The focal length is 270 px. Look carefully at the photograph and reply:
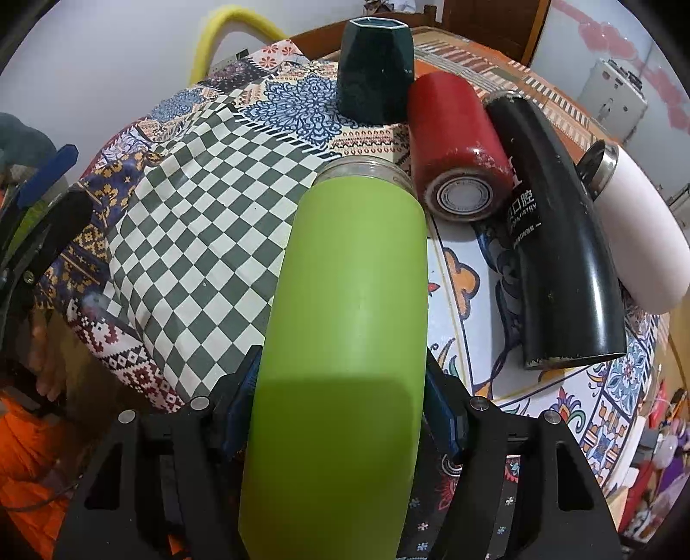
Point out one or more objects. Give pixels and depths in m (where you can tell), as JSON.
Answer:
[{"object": "checked cloth", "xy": [199, 241], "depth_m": 0.161}, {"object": "white flask", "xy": [638, 228]}, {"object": "black flask", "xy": [561, 241], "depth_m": 0.092}, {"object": "dark green hexagonal cup", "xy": [375, 73], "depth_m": 0.155}, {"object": "red flask", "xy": [457, 151], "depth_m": 0.109}]

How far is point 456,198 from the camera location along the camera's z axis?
5.16 inches

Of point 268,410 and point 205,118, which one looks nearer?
point 268,410

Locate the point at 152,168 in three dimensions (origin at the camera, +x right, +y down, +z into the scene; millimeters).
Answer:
(-151, -96, 163)

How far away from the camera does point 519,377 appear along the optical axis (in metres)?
0.120

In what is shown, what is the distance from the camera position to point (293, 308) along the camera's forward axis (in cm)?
8.5

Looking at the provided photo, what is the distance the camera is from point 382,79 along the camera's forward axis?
0.158 metres

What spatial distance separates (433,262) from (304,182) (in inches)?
3.97

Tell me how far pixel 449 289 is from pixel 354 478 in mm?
112

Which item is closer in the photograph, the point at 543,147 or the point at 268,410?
the point at 268,410

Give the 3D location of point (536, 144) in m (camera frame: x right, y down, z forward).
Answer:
(0.121, -0.086, 0.111)

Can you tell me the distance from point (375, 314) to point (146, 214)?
19.9 centimetres

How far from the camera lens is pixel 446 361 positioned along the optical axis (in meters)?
0.127

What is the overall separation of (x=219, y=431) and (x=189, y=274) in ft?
0.383

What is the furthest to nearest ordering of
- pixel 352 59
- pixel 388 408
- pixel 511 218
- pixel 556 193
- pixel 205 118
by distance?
pixel 205 118 > pixel 352 59 > pixel 511 218 > pixel 556 193 > pixel 388 408

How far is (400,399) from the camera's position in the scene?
7.4 centimetres

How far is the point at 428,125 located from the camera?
12.7 centimetres

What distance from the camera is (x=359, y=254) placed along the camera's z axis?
0.278ft
